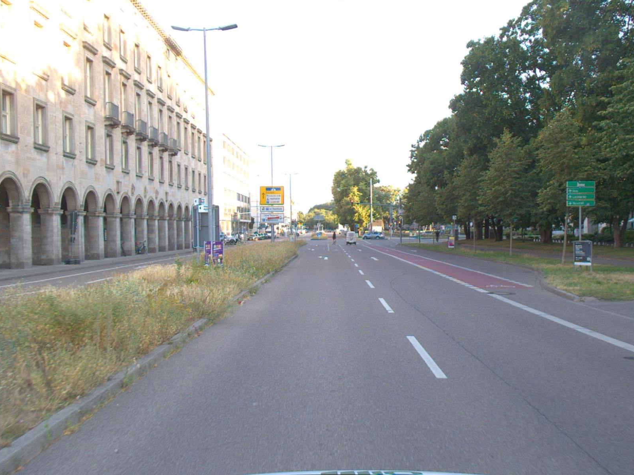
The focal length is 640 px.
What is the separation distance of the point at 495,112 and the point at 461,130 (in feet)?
12.3

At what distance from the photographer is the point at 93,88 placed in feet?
144

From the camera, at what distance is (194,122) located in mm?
76956

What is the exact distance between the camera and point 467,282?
70.2 feet

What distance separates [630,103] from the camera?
20299mm

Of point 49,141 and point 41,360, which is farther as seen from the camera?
point 49,141

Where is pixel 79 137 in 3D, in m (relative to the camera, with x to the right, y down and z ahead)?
(-15.17, -6.11, 41.30)

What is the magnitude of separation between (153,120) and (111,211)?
44.1ft

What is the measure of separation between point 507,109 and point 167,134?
33.2 metres

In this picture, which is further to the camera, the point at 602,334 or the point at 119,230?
the point at 119,230

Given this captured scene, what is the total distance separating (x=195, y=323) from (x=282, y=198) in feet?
142

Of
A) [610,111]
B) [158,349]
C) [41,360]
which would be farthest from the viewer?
[610,111]

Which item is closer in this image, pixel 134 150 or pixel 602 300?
pixel 602 300

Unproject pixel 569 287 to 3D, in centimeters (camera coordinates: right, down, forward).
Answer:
(699, 133, 1750)

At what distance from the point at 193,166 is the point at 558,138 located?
5384 centimetres

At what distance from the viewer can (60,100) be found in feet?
126

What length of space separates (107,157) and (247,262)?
26768 mm

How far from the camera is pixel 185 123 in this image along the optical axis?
7166 centimetres

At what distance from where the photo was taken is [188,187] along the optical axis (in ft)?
240

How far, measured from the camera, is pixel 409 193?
3109 inches

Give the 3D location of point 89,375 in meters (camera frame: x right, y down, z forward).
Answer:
(-1.93, 1.12, 5.53)

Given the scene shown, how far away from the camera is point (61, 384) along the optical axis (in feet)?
18.3

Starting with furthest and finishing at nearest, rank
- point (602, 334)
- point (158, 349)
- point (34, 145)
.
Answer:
1. point (34, 145)
2. point (602, 334)
3. point (158, 349)
